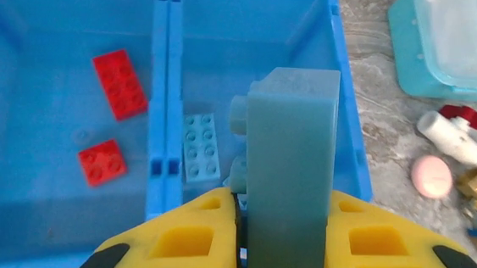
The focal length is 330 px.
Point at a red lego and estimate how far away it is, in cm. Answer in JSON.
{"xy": [121, 85], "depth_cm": 31.7}
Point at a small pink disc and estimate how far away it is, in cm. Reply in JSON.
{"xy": [432, 175], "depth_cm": 38.2}
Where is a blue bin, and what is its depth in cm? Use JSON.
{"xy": [76, 5], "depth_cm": 30.4}
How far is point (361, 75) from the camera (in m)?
0.430
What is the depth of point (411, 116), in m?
0.429
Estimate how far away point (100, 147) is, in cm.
29.3
